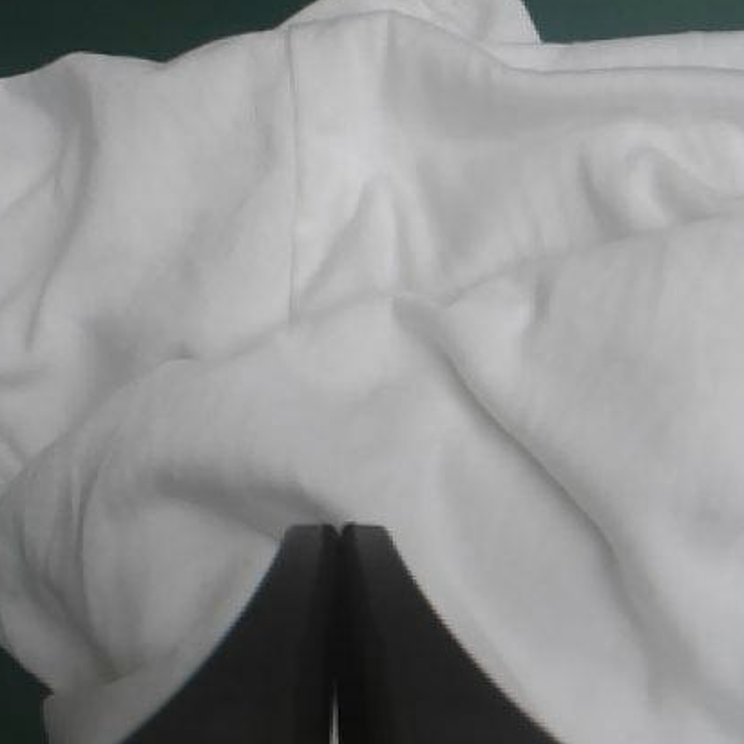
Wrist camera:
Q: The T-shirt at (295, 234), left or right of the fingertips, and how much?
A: left 0.009 m
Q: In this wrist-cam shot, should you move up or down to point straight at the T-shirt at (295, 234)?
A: up
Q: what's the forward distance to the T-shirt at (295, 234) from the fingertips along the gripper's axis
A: approximately 0.088 m
